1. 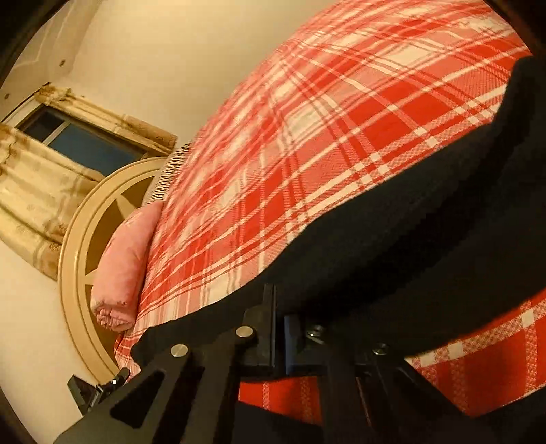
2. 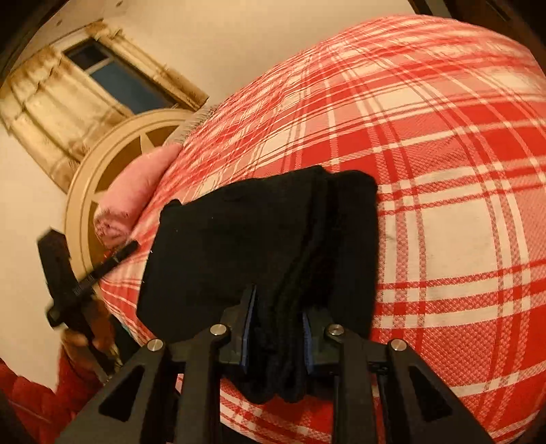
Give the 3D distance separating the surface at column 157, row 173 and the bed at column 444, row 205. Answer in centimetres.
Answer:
Around 103.1cm.
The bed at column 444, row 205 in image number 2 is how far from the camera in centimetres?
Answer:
Estimated at 8.6cm.
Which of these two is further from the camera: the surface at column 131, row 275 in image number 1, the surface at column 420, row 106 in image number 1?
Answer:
The surface at column 131, row 275 in image number 1 sits farther back.
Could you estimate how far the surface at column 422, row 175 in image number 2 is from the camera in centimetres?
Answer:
10.1cm.
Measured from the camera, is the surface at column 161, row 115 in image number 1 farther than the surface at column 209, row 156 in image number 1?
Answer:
yes
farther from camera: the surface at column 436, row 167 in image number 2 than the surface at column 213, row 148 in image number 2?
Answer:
no
